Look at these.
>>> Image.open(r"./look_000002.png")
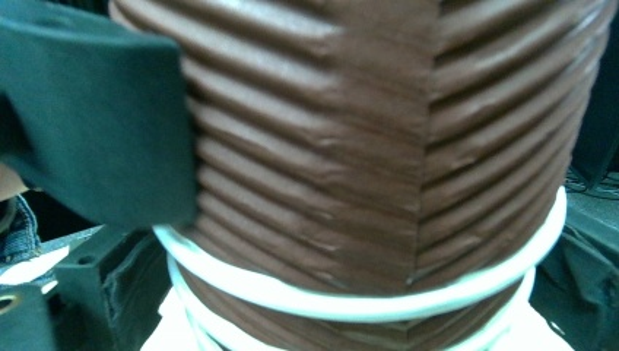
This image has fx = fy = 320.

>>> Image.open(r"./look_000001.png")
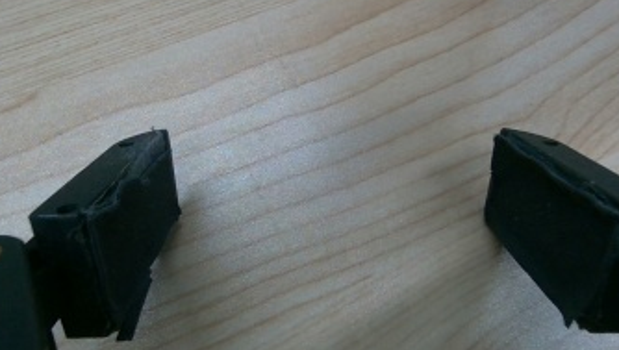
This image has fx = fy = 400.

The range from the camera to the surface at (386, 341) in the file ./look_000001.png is 0.1 m.
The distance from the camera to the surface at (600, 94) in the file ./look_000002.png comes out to 1.3 m.
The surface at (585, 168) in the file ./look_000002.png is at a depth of 1.4 m.
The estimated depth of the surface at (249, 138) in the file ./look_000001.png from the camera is 0.1 m.
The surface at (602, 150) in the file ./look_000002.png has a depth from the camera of 1.3 m.
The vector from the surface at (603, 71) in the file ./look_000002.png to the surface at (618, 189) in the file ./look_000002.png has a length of 0.5 m.
